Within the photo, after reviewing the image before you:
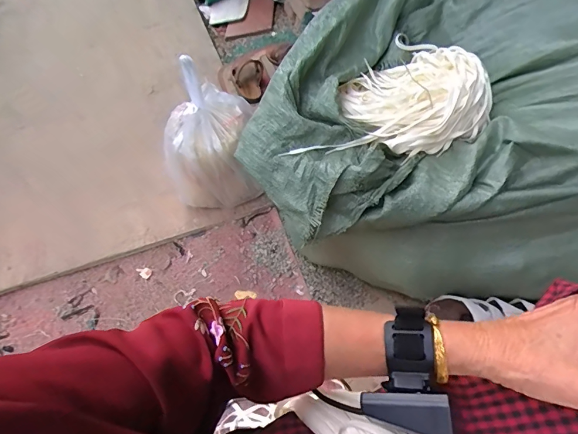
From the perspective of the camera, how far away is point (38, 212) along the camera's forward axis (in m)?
1.327

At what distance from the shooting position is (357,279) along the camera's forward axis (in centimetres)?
87.3

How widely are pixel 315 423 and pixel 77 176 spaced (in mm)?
1330

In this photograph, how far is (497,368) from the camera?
0.903 ft

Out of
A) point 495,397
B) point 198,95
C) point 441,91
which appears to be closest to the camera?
point 495,397

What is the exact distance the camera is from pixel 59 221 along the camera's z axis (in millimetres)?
1417

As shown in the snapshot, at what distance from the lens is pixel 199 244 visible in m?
0.952

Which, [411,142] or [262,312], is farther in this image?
[411,142]

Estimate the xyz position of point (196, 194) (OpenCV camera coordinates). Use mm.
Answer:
(-223, -55, 947)

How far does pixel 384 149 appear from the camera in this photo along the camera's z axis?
0.621 meters

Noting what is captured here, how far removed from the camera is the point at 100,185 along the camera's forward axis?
1436 millimetres

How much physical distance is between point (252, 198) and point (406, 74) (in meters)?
0.477

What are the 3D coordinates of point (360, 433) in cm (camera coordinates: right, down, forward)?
(6.2, 18.6, 33.8)

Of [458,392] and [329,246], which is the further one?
[329,246]

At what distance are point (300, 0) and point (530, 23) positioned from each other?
3.128 feet

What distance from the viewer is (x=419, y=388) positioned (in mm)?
301

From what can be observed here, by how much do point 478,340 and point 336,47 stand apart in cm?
60.3

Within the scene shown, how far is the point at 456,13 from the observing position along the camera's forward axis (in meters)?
0.779

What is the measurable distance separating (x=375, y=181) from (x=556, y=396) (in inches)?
15.09

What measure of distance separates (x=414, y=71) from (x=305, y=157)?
0.250 metres

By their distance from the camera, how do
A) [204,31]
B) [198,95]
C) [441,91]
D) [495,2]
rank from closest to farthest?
[441,91], [495,2], [198,95], [204,31]

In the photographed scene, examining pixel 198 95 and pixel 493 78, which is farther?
pixel 198 95

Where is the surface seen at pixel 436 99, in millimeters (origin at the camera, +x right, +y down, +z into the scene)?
(237, -189, 630)
